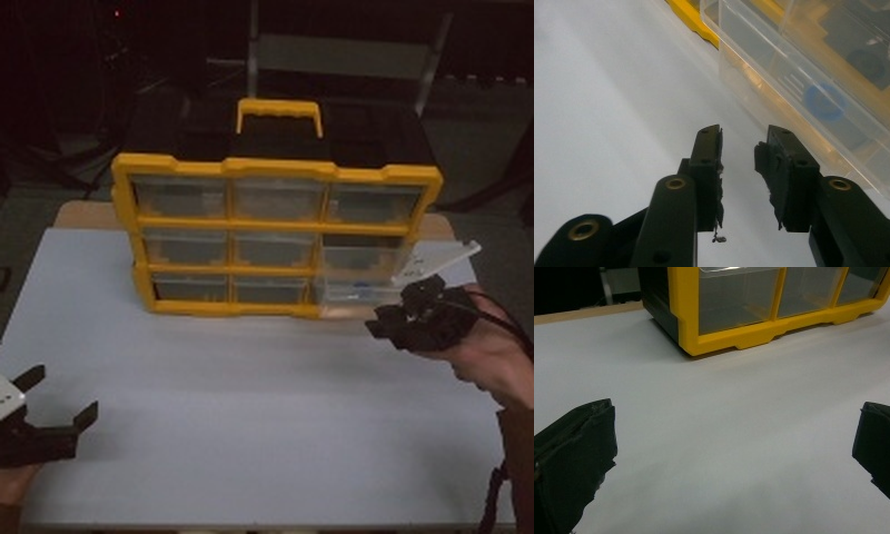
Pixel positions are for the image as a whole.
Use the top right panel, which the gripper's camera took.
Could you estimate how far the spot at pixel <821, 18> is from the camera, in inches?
7.0 inches.
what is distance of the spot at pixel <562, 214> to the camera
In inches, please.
10.2 inches.
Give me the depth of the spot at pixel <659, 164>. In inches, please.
11.0 inches.
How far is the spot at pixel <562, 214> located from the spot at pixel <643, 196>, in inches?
3.4 inches.
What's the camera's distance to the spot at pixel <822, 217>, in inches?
2.8 inches.
